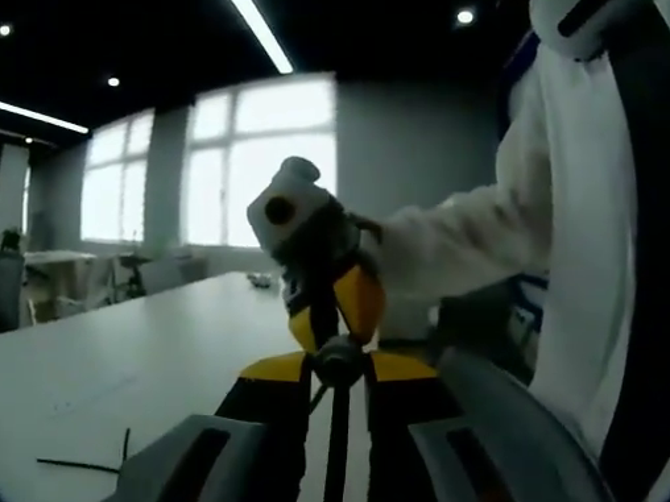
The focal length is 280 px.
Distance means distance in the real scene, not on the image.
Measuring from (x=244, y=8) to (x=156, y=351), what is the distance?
75.49 inches

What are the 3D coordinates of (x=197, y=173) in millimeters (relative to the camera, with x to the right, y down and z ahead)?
(-1478, -806, 2644)

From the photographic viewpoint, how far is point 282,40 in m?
2.018

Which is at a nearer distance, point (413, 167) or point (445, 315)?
point (445, 315)

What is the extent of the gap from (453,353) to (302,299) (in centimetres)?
25.0

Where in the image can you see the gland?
[343, 361]

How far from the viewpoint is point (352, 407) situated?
0.521 metres

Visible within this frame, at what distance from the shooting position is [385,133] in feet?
7.637

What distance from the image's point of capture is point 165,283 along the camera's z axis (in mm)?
1465

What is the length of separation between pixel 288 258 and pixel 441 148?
2.435m

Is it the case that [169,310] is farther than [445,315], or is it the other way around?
[445,315]

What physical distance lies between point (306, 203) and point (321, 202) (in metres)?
0.012

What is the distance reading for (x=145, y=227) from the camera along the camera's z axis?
273.3 cm

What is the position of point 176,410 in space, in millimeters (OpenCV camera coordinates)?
(-323, 336, 438)

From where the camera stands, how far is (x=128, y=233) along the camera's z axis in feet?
9.145

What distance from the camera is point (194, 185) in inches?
104.84

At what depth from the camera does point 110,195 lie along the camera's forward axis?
279.3cm

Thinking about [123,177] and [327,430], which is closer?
[327,430]
